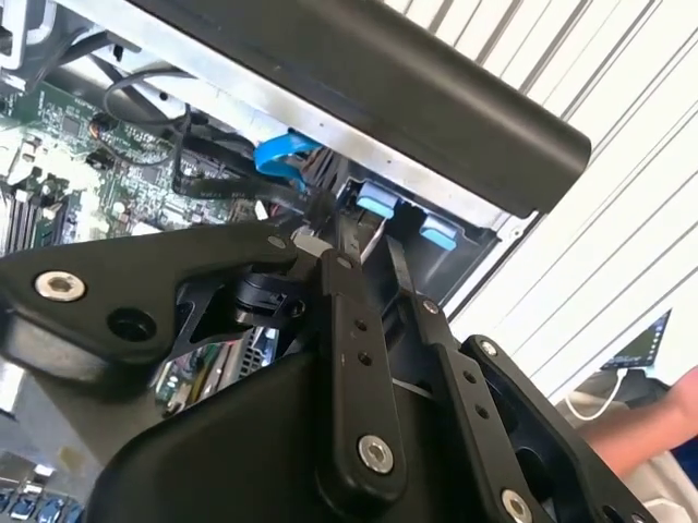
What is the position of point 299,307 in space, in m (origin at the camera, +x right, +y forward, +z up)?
(-0.013, 0.117, -0.013)

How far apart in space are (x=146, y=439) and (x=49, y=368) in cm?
2.0

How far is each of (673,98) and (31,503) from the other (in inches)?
23.14

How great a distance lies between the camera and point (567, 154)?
0.16 m

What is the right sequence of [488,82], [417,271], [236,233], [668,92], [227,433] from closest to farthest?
[227,433] → [236,233] → [488,82] → [417,271] → [668,92]

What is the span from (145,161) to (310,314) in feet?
0.88

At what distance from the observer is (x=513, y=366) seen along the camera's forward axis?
0.385ft

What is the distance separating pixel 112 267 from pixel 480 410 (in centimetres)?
7.8

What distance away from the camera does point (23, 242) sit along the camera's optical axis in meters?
0.34

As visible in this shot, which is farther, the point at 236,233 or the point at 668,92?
the point at 668,92

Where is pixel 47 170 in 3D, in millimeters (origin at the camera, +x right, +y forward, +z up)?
(-228, 325, 68)

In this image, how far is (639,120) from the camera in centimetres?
31.2

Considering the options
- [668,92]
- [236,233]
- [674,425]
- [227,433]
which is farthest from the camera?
[674,425]

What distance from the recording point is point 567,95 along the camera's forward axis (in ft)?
1.00

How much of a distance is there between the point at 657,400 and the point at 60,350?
75.6 cm

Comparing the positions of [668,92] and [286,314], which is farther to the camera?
[668,92]

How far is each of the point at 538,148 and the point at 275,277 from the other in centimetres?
11.0

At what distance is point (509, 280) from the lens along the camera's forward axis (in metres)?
0.40

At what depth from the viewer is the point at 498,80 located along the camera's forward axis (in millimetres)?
155

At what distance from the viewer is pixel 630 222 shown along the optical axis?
1.173 ft

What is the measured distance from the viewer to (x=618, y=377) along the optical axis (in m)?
0.60

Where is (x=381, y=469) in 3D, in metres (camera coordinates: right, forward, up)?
(0.005, 0.065, -0.032)
